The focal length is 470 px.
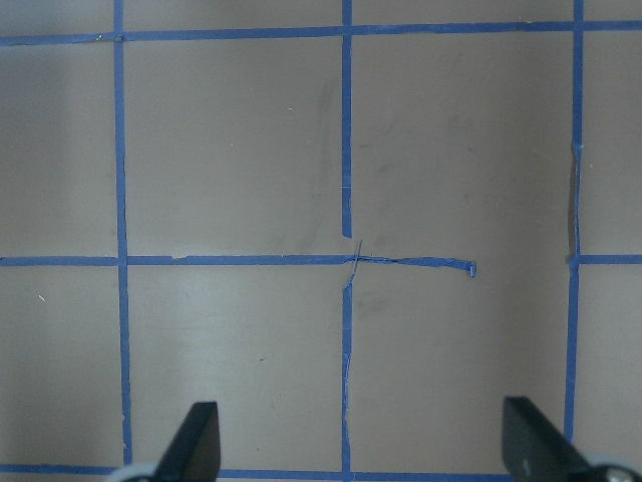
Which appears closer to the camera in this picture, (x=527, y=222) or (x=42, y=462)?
(x=527, y=222)

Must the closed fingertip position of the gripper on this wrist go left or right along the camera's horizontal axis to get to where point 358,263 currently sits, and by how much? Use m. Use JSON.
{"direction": "right", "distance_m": 0.026}

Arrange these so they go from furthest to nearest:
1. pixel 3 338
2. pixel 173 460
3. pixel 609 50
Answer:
pixel 3 338 > pixel 609 50 > pixel 173 460

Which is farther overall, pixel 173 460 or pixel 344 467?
pixel 344 467

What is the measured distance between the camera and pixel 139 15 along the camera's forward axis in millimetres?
491

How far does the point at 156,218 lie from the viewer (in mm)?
504

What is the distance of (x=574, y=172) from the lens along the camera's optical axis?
18.91 inches

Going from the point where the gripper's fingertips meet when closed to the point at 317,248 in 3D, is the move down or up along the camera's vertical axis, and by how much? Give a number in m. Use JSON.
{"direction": "up", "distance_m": 0.052}

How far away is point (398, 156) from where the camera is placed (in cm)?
48.8

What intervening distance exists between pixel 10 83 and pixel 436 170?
18.42 inches

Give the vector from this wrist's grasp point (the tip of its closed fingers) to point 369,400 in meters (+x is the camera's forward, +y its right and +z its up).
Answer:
(0.345, 0.039, -0.113)

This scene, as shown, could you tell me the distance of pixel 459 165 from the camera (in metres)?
0.486

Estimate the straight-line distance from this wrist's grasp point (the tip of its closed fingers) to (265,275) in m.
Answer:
0.351

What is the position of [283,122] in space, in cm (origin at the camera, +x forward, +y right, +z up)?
(49.2, -4.1, 12.7)

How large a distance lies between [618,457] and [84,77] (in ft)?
2.307

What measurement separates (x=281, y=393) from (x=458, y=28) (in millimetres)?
428

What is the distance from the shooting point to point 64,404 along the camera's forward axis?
521mm

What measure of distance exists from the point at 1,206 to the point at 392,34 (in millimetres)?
462

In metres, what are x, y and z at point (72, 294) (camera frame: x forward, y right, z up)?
(0.513, -0.276, -0.057)

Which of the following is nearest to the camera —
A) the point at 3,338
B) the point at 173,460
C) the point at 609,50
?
the point at 173,460

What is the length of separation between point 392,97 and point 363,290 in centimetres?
20.5

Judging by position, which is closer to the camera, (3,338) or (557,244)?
(557,244)

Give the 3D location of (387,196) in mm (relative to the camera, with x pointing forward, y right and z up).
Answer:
(492, 69, 49)

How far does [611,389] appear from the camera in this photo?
49.3 cm

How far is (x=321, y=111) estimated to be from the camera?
0.489 metres

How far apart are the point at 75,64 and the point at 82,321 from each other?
27.9 cm

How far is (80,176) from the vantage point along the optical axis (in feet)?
1.655
